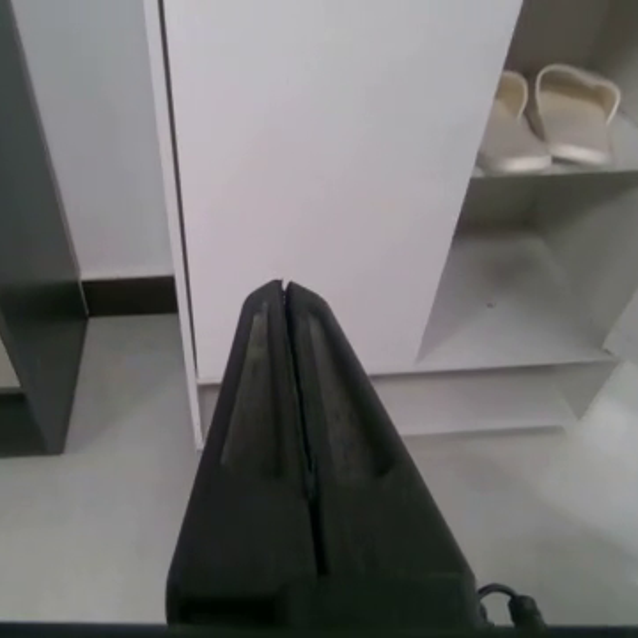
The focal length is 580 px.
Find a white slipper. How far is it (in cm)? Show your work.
Position in the image: (571, 108)
Edges: (528, 107), (611, 119)
Apparent size = sqrt((611 - 528)^2 + (119 - 107)^2) = 84 px
Physical size: about 9.1 cm
Depth = focal length * physical size / apparent size = 580 * 9.1 / 84 = 62.8 cm
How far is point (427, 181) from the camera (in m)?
0.529
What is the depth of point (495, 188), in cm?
83.4
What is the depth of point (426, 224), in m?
0.564
